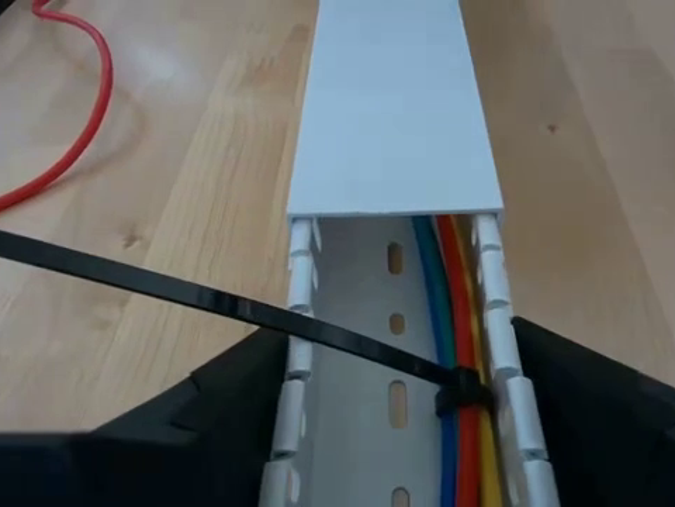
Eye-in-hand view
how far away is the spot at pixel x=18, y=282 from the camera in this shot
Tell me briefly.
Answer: The spot at pixel x=18, y=282 lies at roughly 7 inches from the camera.
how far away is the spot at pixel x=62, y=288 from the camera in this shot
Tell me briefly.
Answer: The spot at pixel x=62, y=288 lies at roughly 7 inches from the camera.
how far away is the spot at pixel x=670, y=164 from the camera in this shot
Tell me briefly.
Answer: The spot at pixel x=670, y=164 lies at roughly 7 inches from the camera.
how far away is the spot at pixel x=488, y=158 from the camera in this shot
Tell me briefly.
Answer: The spot at pixel x=488, y=158 lies at roughly 4 inches from the camera.
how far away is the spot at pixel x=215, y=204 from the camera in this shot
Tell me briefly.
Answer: The spot at pixel x=215, y=204 lies at roughly 7 inches from the camera.
